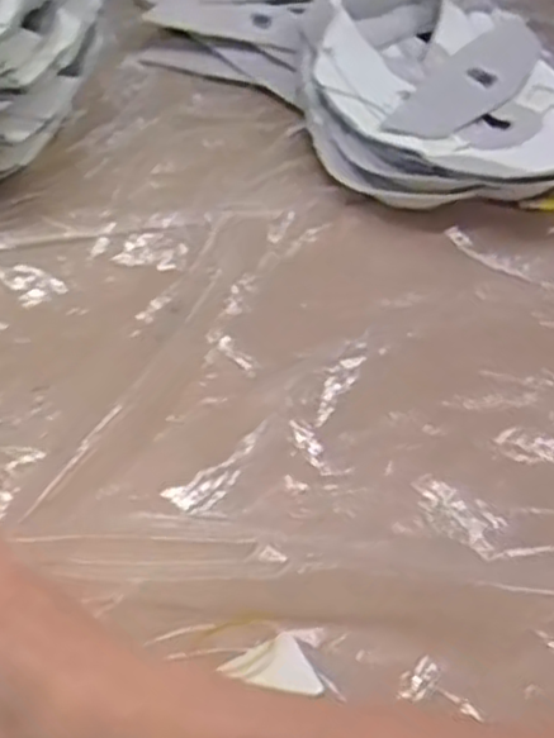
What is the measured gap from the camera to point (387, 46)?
0.71 metres

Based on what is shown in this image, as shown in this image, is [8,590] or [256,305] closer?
[8,590]

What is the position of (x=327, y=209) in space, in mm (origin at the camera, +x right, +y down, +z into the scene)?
(34, -110, 645)

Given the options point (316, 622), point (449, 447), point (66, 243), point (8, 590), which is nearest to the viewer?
point (8, 590)

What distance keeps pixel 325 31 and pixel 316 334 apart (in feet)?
0.85

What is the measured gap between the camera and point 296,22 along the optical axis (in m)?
0.73

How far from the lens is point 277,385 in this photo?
1.820 ft

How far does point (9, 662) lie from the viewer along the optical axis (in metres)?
0.34

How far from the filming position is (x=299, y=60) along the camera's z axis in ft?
2.37

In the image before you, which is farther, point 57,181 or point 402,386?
point 57,181

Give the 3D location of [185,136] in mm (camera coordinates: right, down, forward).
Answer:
(-69, -172, 679)

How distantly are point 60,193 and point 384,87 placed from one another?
251 mm

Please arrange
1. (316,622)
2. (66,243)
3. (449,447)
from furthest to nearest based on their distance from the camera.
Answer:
1. (66,243)
2. (449,447)
3. (316,622)

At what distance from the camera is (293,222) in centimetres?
63.0

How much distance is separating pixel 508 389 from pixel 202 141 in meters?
0.29

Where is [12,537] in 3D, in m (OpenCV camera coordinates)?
(-0.142, 0.090, 0.463)

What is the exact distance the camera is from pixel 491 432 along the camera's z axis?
21.89 inches

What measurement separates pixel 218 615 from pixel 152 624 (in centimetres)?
3.6

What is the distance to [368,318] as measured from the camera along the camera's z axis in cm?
59.0

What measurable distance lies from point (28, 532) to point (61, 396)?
0.10 meters

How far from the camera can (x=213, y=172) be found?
666mm

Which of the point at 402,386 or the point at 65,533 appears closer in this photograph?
the point at 65,533

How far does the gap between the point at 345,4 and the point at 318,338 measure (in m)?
0.29
